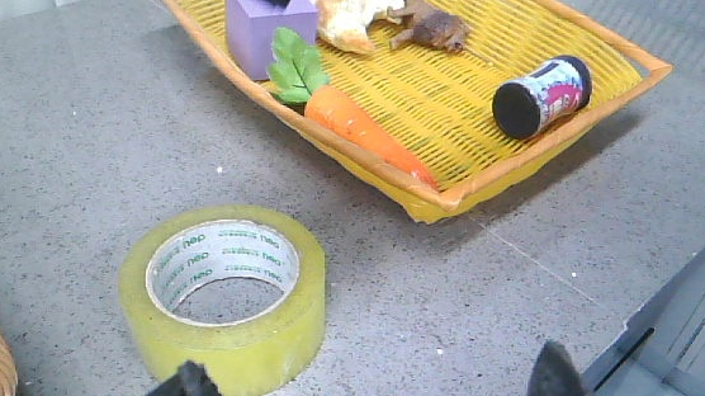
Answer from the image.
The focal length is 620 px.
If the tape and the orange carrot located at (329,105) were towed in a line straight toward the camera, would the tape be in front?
yes
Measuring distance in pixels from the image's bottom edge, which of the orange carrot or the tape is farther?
the orange carrot
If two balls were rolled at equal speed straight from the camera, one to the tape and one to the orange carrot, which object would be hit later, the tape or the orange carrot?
the orange carrot
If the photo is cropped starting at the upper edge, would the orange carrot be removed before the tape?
yes
